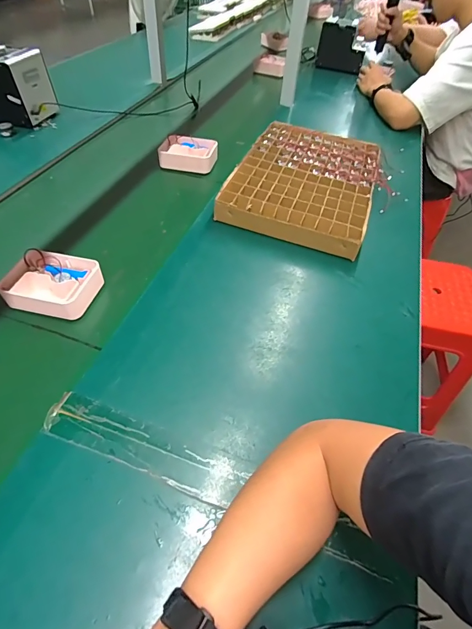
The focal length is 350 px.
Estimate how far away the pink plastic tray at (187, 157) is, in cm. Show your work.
Endpoints: (157, 149), (217, 158)
Physical span ~ 14.5 cm
Span in pixels = sqrt((217 - 157)**2 + (158 - 149)**2) = 61 px
Depth = focal length * physical span / span in pixels = 350 * 14.5 / 61 = 83.2 cm
